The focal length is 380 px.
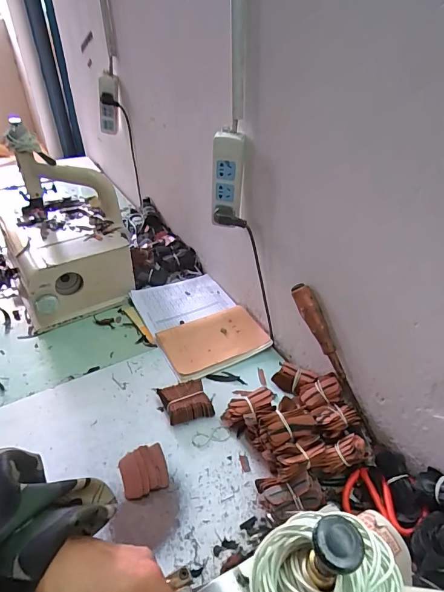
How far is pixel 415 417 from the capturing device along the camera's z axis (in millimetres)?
519

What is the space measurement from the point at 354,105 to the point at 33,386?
2.285 ft

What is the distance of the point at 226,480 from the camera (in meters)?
0.567

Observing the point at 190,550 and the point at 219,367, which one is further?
the point at 219,367

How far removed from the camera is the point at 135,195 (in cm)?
169.2

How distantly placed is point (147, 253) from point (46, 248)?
0.841 feet

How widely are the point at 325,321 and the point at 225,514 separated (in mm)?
322

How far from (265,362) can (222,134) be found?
42.9 cm

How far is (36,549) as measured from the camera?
0.848 ft

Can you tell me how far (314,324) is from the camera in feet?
1.987

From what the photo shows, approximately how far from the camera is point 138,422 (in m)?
0.642

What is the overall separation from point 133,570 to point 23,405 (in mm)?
473

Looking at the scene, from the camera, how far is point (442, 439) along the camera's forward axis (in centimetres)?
49.2

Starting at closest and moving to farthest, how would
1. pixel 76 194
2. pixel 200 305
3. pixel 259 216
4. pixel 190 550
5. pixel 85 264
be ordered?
1. pixel 190 550
2. pixel 259 216
3. pixel 85 264
4. pixel 200 305
5. pixel 76 194

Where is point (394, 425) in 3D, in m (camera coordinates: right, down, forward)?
(0.256, 0.191, 0.560)

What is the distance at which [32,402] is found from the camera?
666 mm

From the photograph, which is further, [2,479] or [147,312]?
[147,312]

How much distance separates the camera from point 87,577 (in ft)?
0.874

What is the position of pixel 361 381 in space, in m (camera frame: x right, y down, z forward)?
(0.218, 0.134, 0.591)

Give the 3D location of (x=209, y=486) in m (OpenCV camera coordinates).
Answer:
(-0.018, 0.282, 0.559)

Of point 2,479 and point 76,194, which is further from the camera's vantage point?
point 76,194

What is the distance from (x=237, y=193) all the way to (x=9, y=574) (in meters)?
0.601

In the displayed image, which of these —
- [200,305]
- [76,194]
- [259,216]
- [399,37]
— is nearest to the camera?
[399,37]
